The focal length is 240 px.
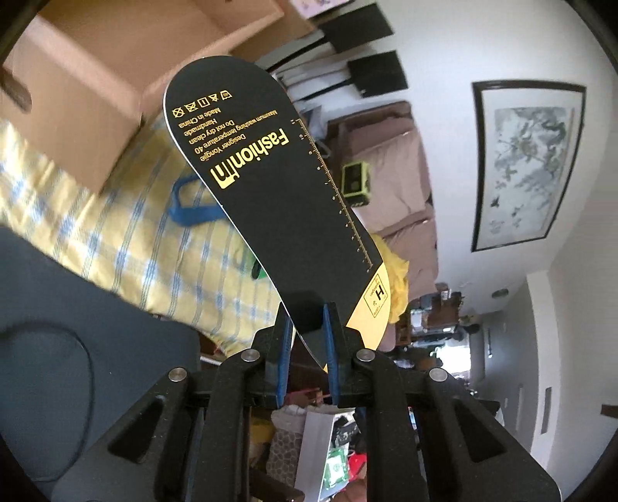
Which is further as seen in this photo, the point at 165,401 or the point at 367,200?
the point at 367,200

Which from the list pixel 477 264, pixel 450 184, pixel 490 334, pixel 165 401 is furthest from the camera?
pixel 490 334

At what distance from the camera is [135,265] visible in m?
0.16

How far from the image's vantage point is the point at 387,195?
1.11 m

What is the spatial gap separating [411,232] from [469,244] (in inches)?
37.83

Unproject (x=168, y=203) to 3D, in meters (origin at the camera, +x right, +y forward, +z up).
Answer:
(-0.137, 0.203, 0.045)

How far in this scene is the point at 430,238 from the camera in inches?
61.78

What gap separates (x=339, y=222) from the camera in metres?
0.14

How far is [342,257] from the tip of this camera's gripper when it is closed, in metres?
0.04

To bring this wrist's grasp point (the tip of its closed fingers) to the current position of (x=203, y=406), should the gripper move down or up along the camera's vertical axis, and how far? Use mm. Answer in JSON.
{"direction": "down", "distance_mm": 17}

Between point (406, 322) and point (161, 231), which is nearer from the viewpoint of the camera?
point (161, 231)

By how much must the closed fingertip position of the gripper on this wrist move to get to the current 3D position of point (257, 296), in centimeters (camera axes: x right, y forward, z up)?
(-6.5, 17.0, -2.7)

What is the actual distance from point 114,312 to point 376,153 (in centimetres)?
106.5

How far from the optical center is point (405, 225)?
1.45 meters

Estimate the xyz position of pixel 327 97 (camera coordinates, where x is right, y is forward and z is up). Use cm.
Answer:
(10.0, 103.0, 76.4)

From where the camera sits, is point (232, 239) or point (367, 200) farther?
point (367, 200)

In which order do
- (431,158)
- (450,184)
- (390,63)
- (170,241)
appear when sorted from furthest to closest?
(450,184), (431,158), (390,63), (170,241)

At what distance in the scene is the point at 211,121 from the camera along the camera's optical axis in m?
0.09

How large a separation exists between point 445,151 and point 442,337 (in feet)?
10.55

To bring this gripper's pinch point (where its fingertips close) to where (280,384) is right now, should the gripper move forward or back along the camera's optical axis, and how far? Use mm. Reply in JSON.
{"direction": "back", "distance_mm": 63}

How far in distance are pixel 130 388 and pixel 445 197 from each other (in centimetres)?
181.8

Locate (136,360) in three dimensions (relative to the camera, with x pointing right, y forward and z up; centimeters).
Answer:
(-14.0, 14.2, -9.1)

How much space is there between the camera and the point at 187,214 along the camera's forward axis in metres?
0.21

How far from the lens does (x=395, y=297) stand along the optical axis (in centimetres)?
131.0

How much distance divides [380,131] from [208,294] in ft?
3.52

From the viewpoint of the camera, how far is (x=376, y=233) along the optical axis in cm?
141.9

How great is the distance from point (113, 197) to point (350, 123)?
1164 millimetres
